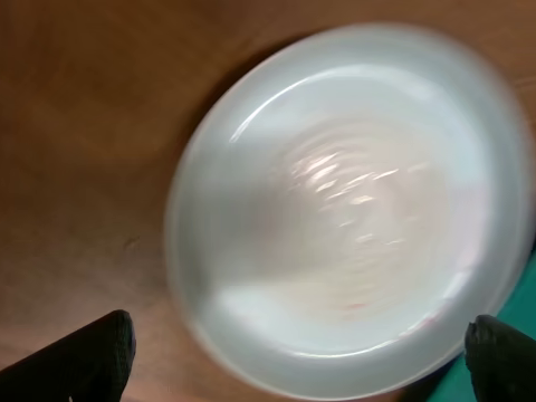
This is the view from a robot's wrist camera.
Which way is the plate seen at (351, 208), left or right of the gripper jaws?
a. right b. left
a

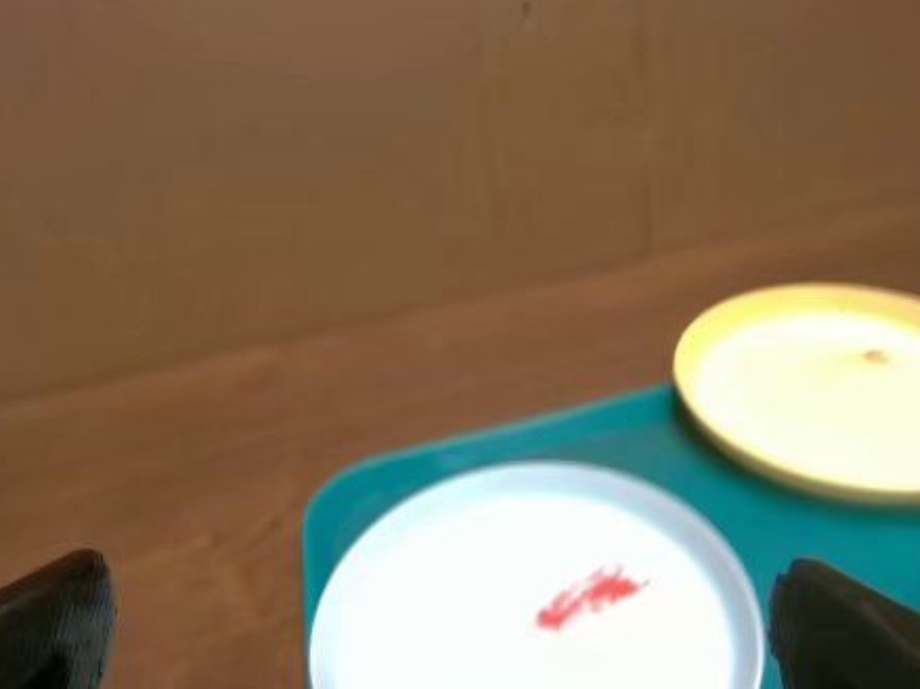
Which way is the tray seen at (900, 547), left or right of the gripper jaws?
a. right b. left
a

